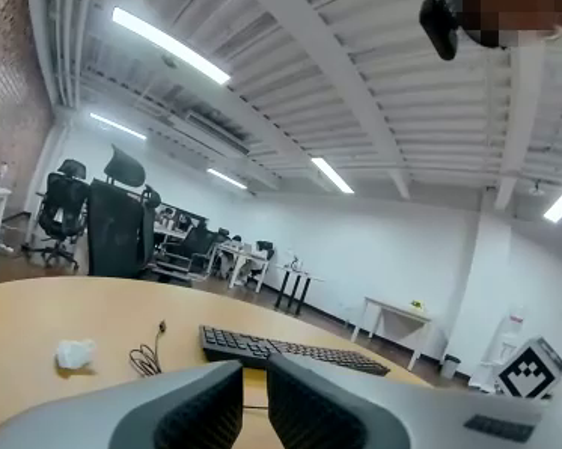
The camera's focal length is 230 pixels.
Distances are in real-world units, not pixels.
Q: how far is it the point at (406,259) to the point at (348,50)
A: 127.6 inches
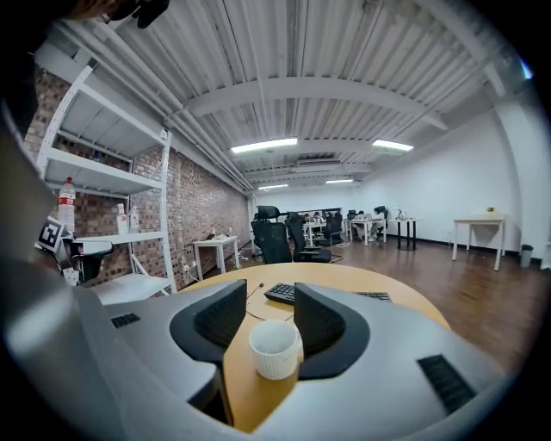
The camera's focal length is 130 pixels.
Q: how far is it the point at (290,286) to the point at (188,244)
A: 83.9 inches
